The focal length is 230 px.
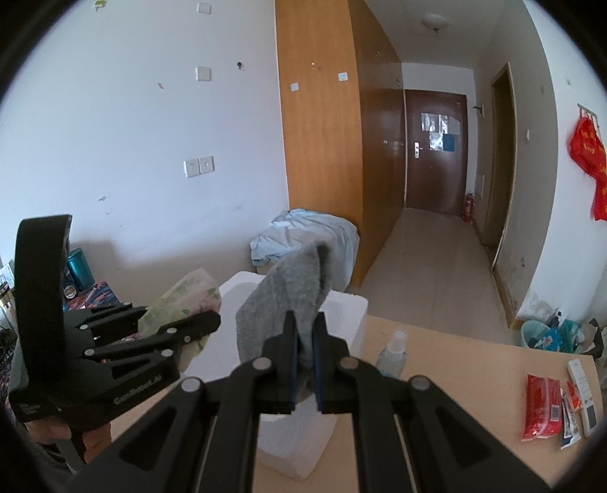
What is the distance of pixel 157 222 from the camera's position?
35.22 inches

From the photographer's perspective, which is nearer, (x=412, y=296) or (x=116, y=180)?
(x=116, y=180)

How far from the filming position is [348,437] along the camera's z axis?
0.228 metres

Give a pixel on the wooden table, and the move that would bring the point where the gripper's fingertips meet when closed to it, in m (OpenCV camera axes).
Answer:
(455,379), offset (0.237, 0.154, 0.143)

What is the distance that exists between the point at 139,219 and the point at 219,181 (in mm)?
493

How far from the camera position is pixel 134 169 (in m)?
0.732

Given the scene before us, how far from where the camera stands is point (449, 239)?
7.904 feet

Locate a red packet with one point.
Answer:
[540, 405]

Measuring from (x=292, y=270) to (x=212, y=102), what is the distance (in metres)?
1.275

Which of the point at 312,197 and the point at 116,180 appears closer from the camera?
the point at 116,180

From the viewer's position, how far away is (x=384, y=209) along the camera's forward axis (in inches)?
83.05

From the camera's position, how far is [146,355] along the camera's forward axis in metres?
0.100

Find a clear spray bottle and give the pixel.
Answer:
(393, 352)

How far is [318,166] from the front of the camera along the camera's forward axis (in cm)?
150.4

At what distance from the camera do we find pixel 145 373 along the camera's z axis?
0.087m

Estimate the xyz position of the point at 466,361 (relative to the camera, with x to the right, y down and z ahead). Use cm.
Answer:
(27.6, 17.6, 29.6)

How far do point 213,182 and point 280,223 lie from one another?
0.591 metres

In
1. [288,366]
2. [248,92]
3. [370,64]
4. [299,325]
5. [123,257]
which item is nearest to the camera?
[288,366]

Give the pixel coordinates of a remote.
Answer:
[584,393]

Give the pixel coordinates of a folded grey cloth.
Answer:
(284, 307)

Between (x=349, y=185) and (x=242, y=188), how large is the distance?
0.684m

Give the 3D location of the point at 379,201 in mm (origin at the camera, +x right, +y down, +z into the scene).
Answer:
(645, -486, 1886)
